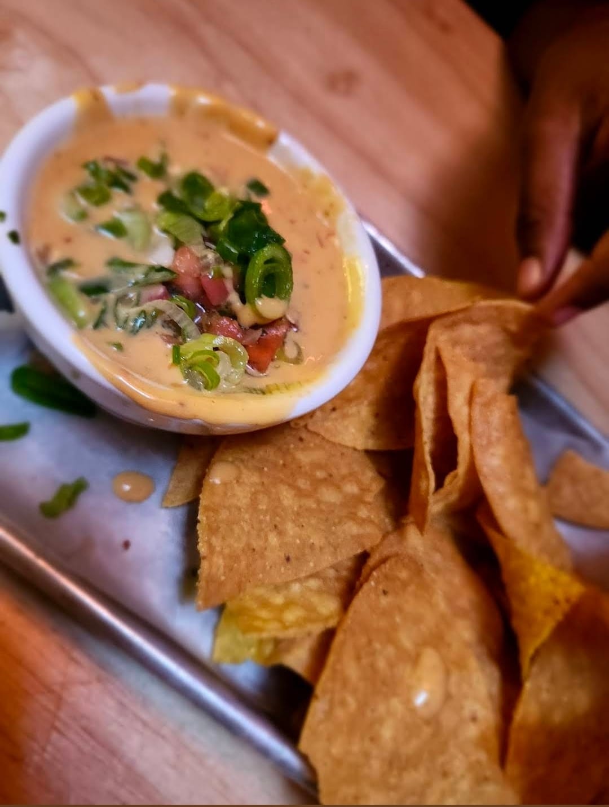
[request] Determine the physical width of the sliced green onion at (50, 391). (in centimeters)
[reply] Roughly 0.9 centimeters.
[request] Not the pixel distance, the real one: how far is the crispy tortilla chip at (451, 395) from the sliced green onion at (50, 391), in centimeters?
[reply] Roughly 10.6 centimeters.
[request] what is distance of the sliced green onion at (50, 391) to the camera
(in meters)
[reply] Roughly 0.271 meters.
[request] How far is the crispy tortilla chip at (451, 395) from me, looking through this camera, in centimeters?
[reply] Roughly 27.7 centimeters.
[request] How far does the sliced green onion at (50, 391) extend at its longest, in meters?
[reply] Roughly 0.024 meters.
